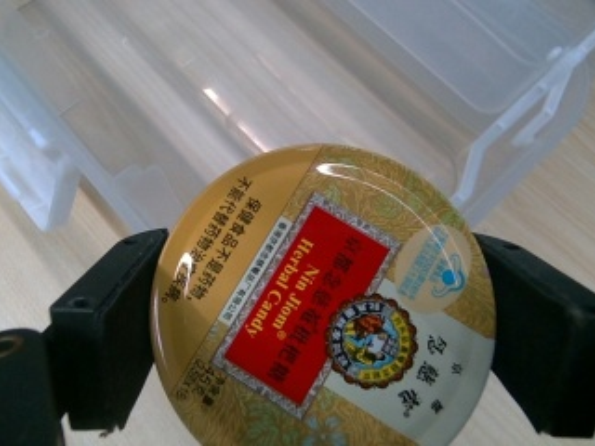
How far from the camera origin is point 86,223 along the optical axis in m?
0.24

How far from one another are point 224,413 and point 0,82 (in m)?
0.16

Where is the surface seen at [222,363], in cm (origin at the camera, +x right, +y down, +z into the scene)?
(-1.4, 2.6, 7.5)

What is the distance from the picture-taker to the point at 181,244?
0.258 ft

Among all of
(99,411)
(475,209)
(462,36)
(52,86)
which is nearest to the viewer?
(99,411)

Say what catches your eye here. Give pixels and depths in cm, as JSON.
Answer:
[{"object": "round gold candy tin", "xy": [326, 298], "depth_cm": 7.7}]

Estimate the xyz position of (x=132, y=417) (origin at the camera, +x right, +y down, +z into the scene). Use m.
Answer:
(-0.088, 0.104, 0.210)

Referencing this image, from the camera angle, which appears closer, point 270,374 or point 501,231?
point 270,374

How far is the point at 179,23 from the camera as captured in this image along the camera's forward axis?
290mm

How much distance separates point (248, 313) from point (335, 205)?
0.03 m

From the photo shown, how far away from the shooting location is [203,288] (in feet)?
0.25

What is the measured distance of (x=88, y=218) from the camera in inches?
9.45

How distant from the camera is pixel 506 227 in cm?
26.9

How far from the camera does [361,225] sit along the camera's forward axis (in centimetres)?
8.0

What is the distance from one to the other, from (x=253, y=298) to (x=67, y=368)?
33 mm

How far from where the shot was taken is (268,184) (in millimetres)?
81

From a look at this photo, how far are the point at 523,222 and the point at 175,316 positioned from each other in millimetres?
259

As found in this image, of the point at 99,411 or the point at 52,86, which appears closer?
the point at 99,411
